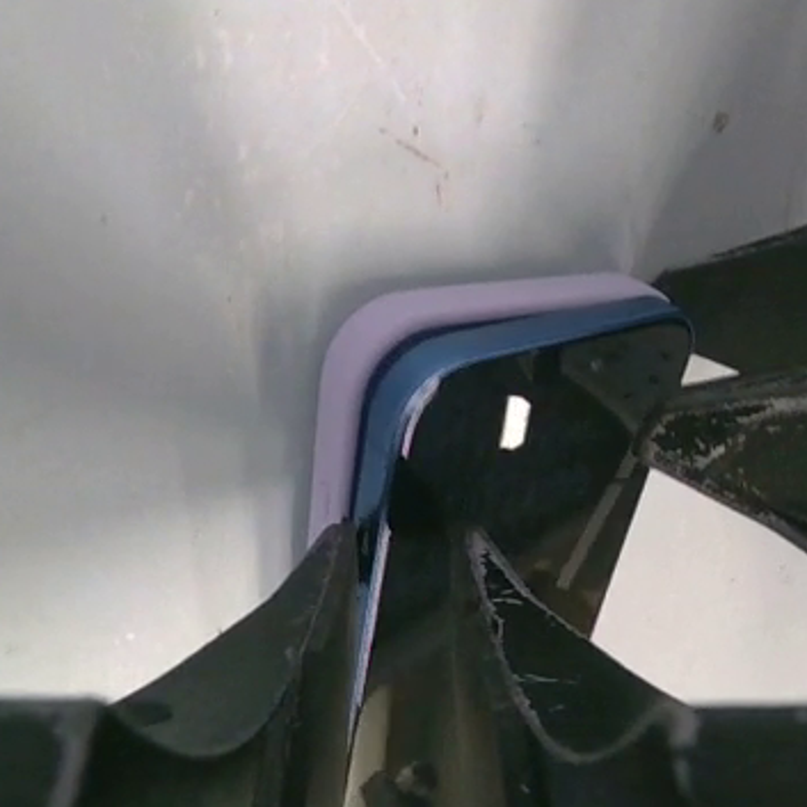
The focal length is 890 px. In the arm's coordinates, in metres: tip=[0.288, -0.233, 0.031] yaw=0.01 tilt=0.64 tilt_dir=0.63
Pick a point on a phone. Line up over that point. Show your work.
Phone: at (542, 456)
Going straight down, the gripper lands at: (400, 533)
Offset right in the image ~ 0.027 m
Offset up in the image ~ 0.009 m
Image right, in the arm's axes = (cos(yaw), sin(yaw)) = (cos(0.01), sin(0.01)) = (1.000, 0.010)
Image up, in the arm's axes = (-sin(yaw), cos(yaw)) = (-0.010, 1.000)
Move = offset right * image right + offset up * image up = 0.027 * (1.000, 0.010) + 0.009 * (-0.010, 1.000) = (0.027, 0.009) m
Target = tip + move = (0.288, -0.233) + (0.027, 0.009) = (0.315, -0.224) m
Length of the move = sqrt(0.027**2 + 0.009**2) = 0.028 m
Lined up already (within 0.02 m)? 0.028 >= 0.02, so no
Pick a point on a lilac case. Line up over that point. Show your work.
Lilac case: at (462, 305)
Going straight down, the gripper lands at: (400, 533)
Offset right in the image ~ 0.019 m
Offset up in the image ~ 0.033 m
Image right, in the arm's axes = (cos(yaw), sin(yaw)) = (cos(0.01), sin(0.01)) = (1.000, 0.010)
Image up, in the arm's axes = (-sin(yaw), cos(yaw)) = (-0.010, 1.000)
Move = offset right * image right + offset up * image up = 0.019 * (1.000, 0.010) + 0.033 * (-0.010, 1.000) = (0.019, 0.033) m
Target = tip + move = (0.288, -0.233) + (0.019, 0.033) = (0.307, -0.200) m
Length of the move = sqrt(0.019**2 + 0.033**2) = 0.038 m
Lined up already (within 0.02 m)? 0.038 >= 0.02, so no
